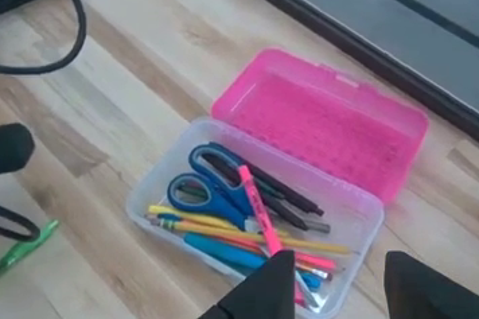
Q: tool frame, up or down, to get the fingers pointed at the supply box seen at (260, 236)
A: down
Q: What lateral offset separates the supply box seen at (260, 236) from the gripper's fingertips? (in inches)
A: left 1.9 inches
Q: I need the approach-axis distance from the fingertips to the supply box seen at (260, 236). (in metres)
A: approx. 0.269 metres
